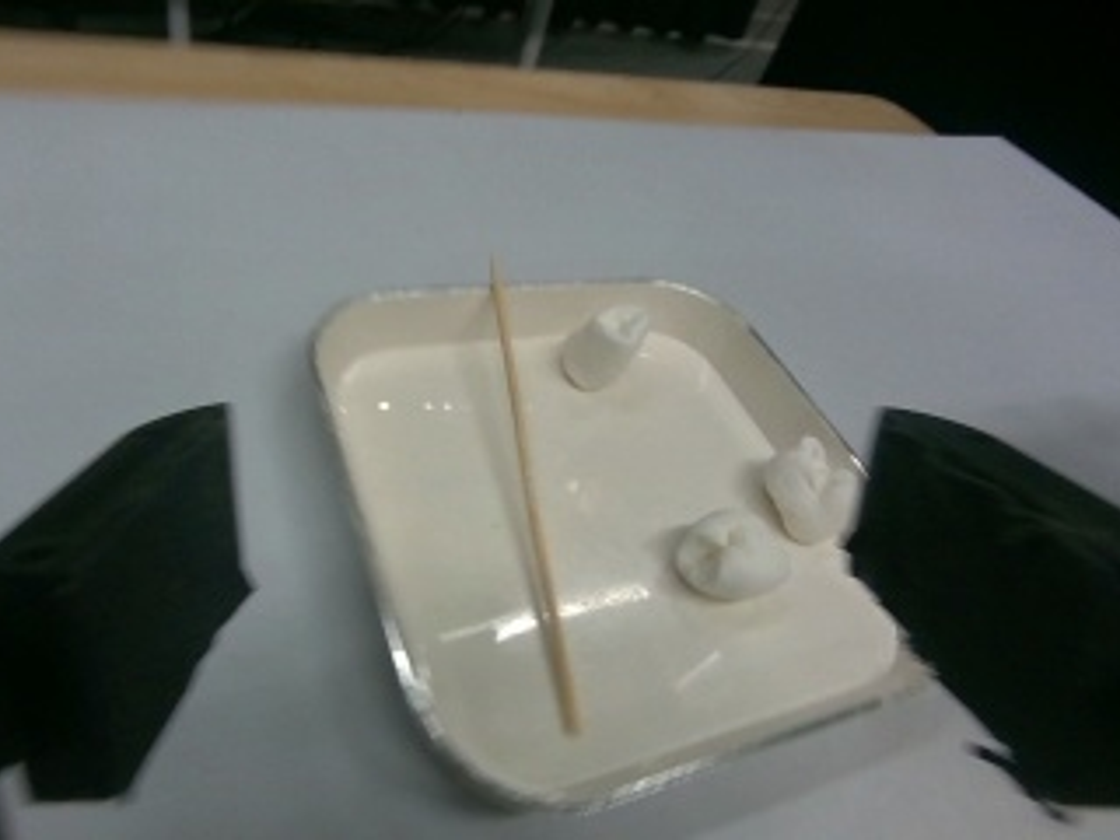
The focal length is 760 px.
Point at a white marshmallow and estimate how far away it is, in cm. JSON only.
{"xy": [603, 348], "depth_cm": 23.5}
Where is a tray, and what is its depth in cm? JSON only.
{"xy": [708, 677], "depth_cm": 18.6}
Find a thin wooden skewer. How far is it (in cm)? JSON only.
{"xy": [551, 617], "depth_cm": 18.5}
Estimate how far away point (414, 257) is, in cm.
27.7
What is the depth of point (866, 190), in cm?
40.3
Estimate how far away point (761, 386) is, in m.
0.252
